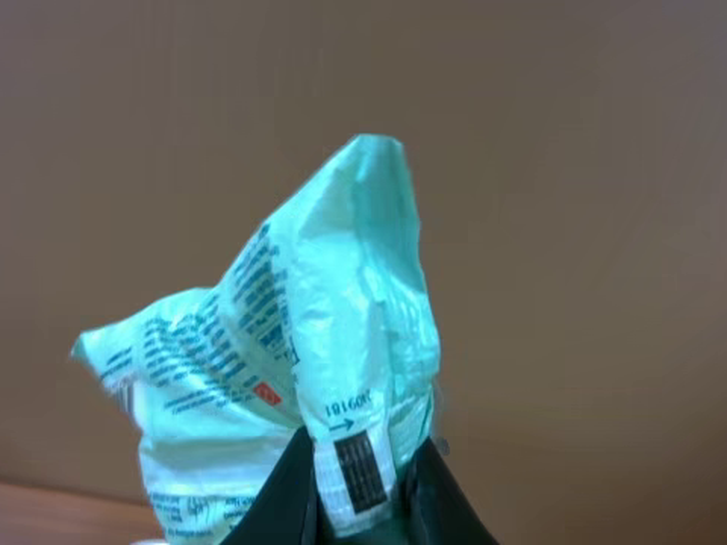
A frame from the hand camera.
point x=221, y=90 distance from point x=652, y=397 (m):
0.457
sensor-to-point x=517, y=520 distance (m):
0.547
point x=31, y=286 depth (from camera) (m):
0.414
point x=44, y=450 depth (m):
0.512
shallower of point x=652, y=397 and point x=221, y=90:
point x=221, y=90
point x=2, y=480 depth (m):
0.536
point x=126, y=253 depth from viewpoint (m):
0.397
